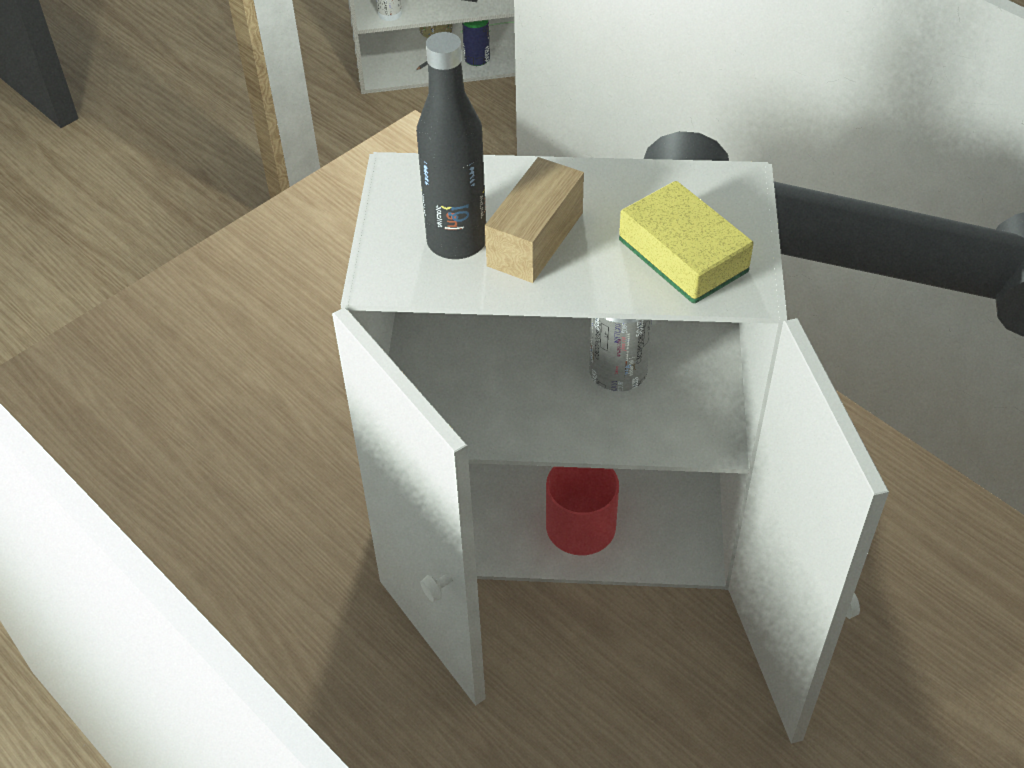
The mug at pixel (581, 498) from the spot at pixel (772, 60), distance in m? Answer in JSON.
Answer:
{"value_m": 0.70}
Of the two, the spot at pixel (574, 234) and the mug at pixel (581, 498), which is closest to the camera? Answer in JSON.
Answer:
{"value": "spot at pixel (574, 234)"}
The spot at pixel (563, 44) closer than the sponge at pixel (685, 241)? Answer in JSON.
Answer:
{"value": false}
Need depth of the bottle at pixel (450, 156) from the camera. Report lengths in m. Answer in JSON.
Answer:
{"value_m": 1.20}
Which one's further back, the block at pixel (534, 219) or the spot at pixel (212, 665)? Answer in JSON.
Answer:
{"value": "block at pixel (534, 219)"}
